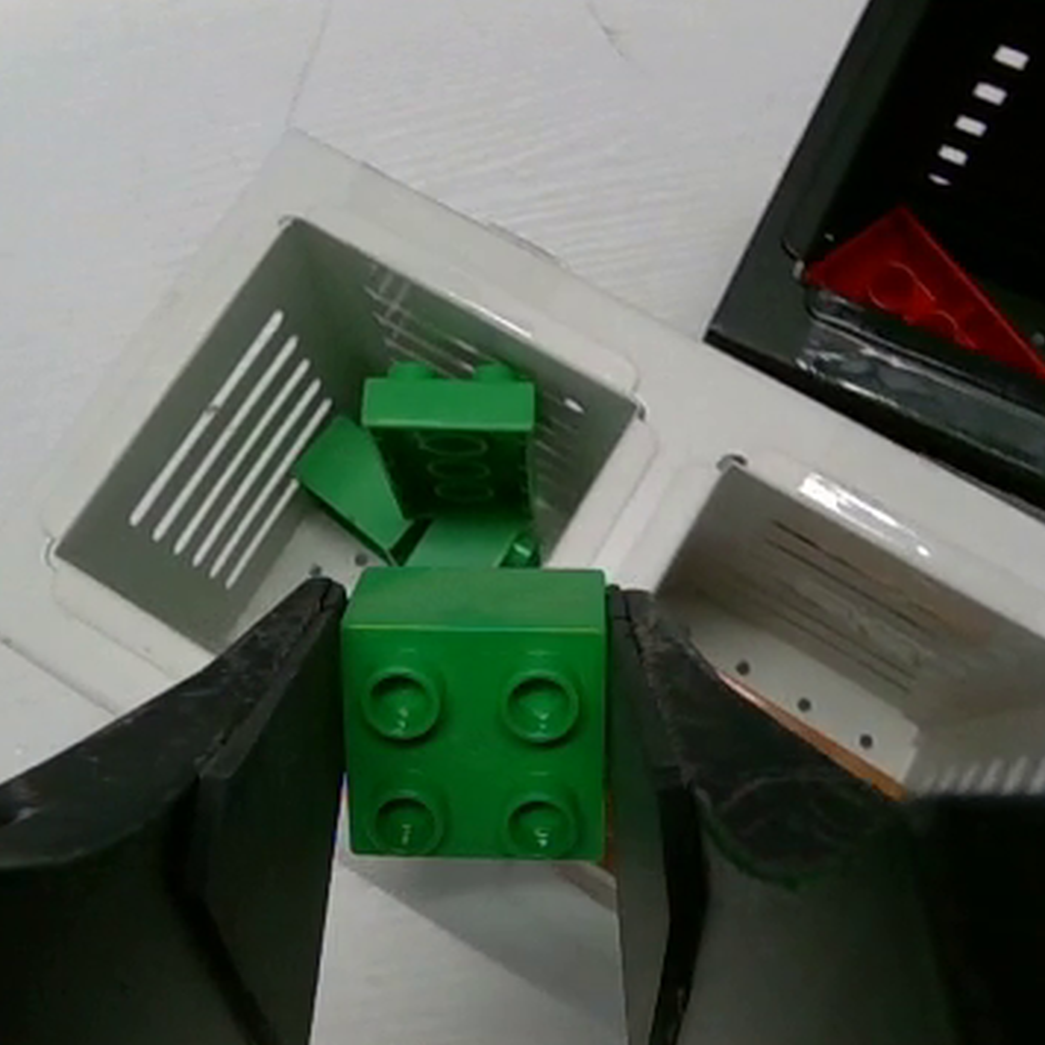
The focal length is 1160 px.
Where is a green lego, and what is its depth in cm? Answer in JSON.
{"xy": [474, 670], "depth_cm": 13.4}
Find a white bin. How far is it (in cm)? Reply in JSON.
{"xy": [943, 632], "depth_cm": 21.4}
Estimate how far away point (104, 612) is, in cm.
19.4
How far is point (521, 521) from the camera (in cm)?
25.9
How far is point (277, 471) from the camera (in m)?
0.270
